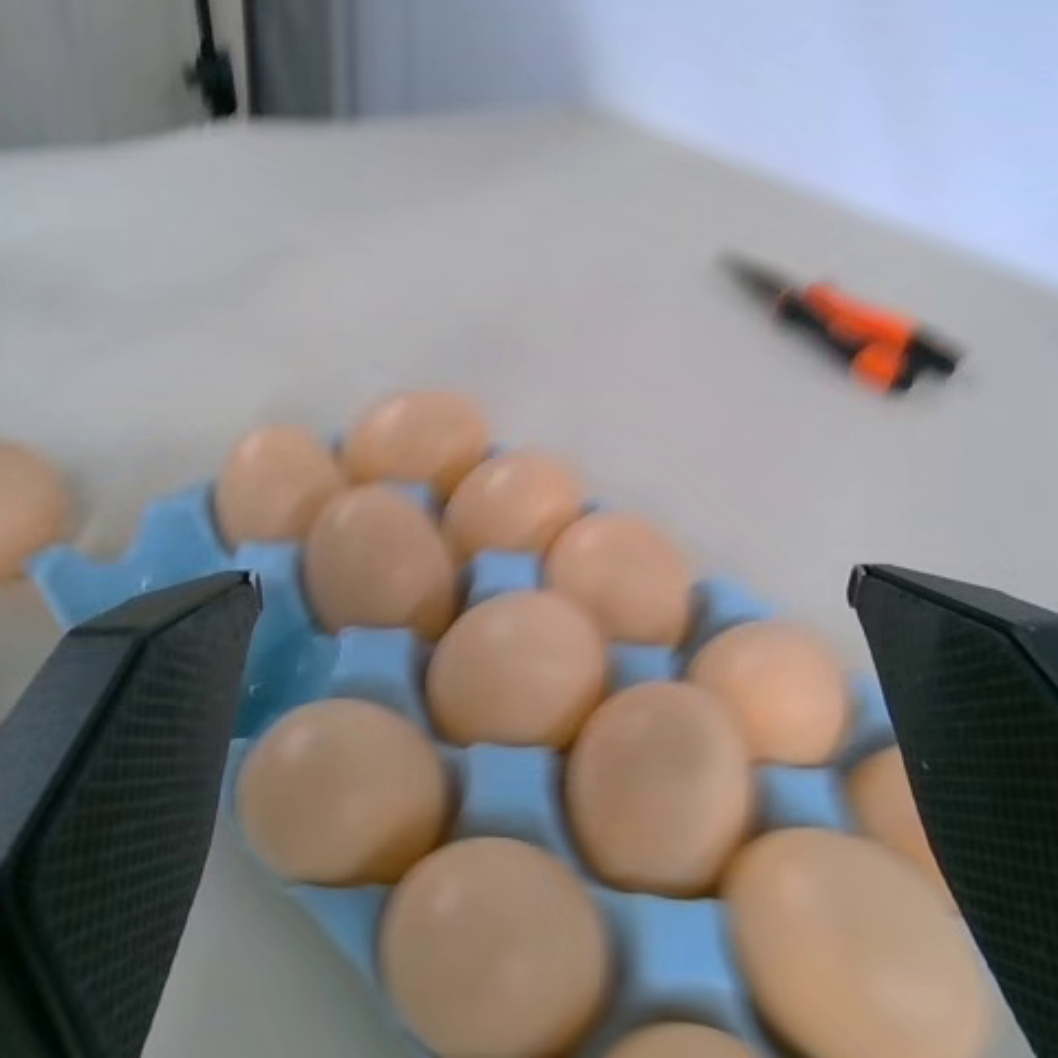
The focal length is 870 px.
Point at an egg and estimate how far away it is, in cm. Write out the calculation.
Position in the image: (492, 942)
Endpoints: (380, 947), (609, 947)
Size in the image = 609 - 380 = 229 px
Actual size ≈ 4.2 cm
Depth = focal length * actual size / size in the image = 870 * 4.2 / 229 = 16.0 cm
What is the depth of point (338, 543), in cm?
22.8
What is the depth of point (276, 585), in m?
0.23
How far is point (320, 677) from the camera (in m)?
0.22
